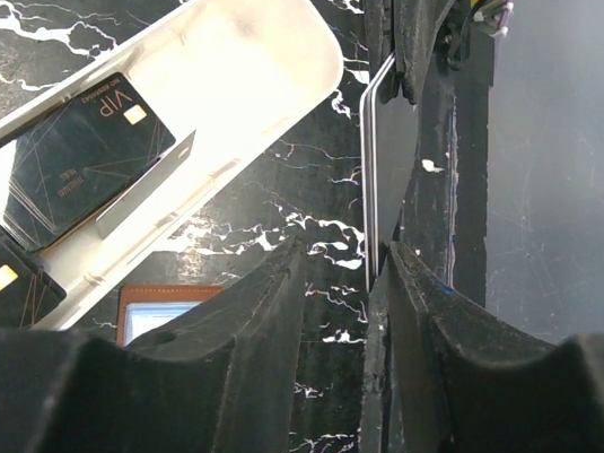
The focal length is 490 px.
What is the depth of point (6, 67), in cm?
31.0
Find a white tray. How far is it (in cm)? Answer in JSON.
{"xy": [232, 67], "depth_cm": 39.4}
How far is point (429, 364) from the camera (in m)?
0.071
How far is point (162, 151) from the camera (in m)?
0.301
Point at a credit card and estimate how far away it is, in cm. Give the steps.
Position in the image: (55, 172)
Edges: (35, 121), (98, 208)
Span in the image = √((98 - 35)² + (208 - 121)²) = 107 px
Physical span ≈ 5.7 cm
Distance from the camera = focal length · physical span / span in the image = 490 · 5.7 / 107 = 26.1 cm
